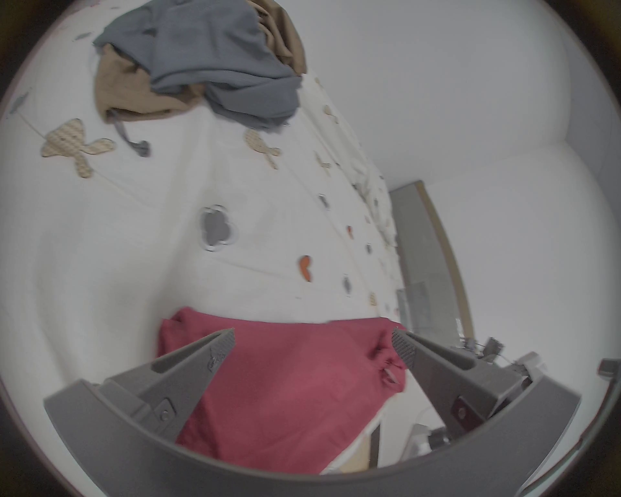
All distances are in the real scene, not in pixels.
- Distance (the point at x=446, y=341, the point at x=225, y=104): 139.1 cm
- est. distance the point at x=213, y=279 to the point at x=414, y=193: 161.7 cm
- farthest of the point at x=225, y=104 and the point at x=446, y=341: the point at x=446, y=341
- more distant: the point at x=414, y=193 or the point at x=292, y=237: the point at x=414, y=193
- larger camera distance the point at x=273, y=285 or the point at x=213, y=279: the point at x=273, y=285
